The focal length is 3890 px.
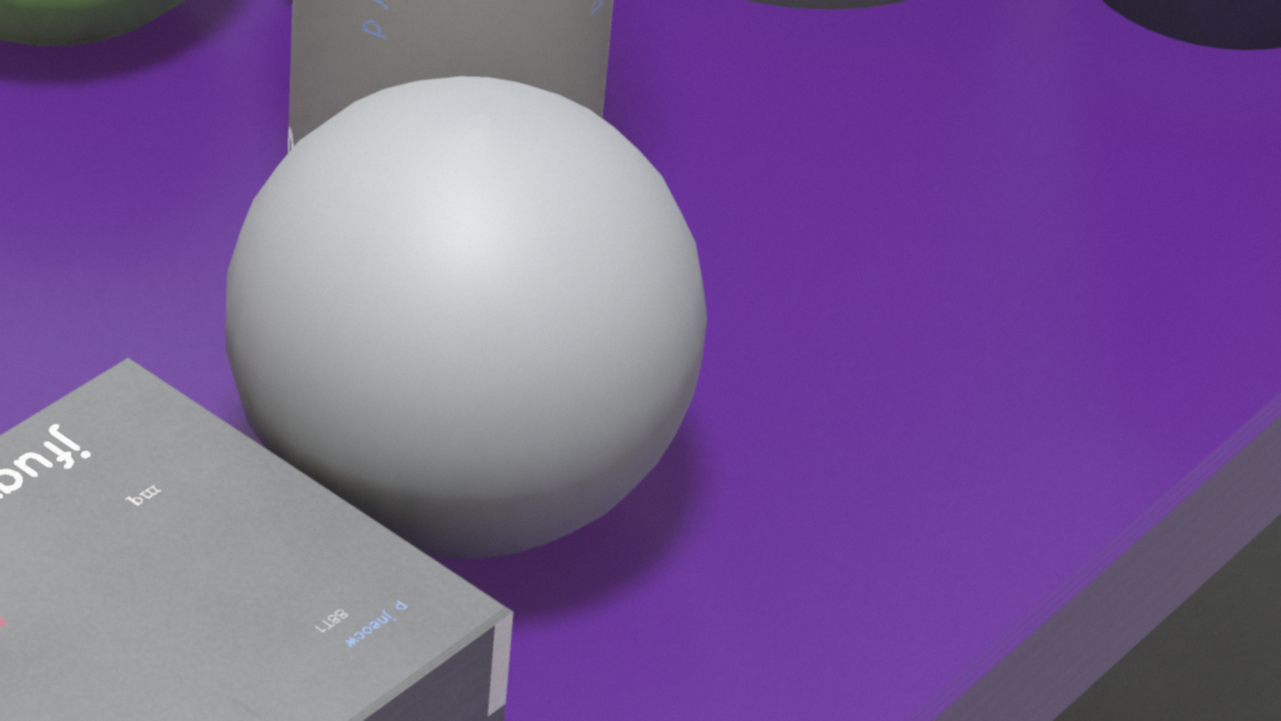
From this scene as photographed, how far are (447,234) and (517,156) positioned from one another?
15mm

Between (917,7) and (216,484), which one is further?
(917,7)

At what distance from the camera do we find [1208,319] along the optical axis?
608 millimetres

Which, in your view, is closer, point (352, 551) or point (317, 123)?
point (352, 551)

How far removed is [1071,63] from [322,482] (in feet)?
0.623

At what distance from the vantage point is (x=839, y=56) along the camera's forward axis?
0.655 m

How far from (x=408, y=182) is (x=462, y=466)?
0.038 m

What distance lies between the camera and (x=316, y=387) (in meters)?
0.515

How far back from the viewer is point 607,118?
0.636 meters

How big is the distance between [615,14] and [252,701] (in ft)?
0.671

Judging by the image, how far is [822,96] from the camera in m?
0.646

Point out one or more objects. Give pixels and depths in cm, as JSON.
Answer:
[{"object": "ball", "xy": [467, 314], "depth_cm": 50.7}]

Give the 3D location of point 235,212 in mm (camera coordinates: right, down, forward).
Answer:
(-63, -23, 609)

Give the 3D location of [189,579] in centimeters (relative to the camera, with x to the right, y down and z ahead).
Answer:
(-5.8, 2.8, 50.4)

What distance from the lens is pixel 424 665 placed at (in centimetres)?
49.5

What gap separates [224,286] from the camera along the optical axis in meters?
0.595

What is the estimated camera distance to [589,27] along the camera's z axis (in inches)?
22.32

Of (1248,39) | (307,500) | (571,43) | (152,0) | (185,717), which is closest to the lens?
(185,717)
